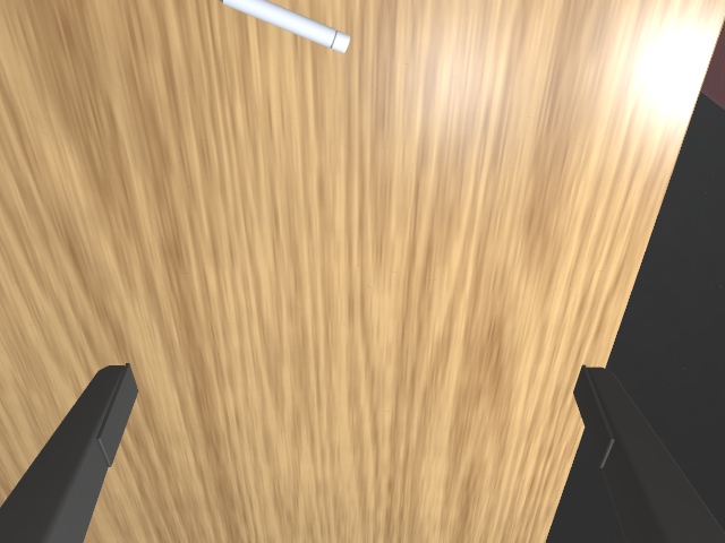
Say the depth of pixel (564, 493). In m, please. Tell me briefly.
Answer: The distance from the camera to pixel (564, 493) is 1.99 metres.
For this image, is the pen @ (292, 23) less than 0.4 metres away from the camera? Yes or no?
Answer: yes
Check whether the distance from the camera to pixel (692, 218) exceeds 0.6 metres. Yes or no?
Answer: yes
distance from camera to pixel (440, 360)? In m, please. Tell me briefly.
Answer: Along the camera's viewing axis, pixel (440, 360) is 0.51 metres out.
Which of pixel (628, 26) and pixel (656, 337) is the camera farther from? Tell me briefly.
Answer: Of pixel (628, 26) and pixel (656, 337), the one farther from the camera is pixel (656, 337).
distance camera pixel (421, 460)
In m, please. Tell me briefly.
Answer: The camera sees pixel (421, 460) at a depth of 0.59 metres.
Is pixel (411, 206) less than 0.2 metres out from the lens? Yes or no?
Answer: no
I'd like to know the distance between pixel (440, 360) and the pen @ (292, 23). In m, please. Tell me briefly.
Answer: The actual distance between pixel (440, 360) and the pen @ (292, 23) is close to 0.29 metres.
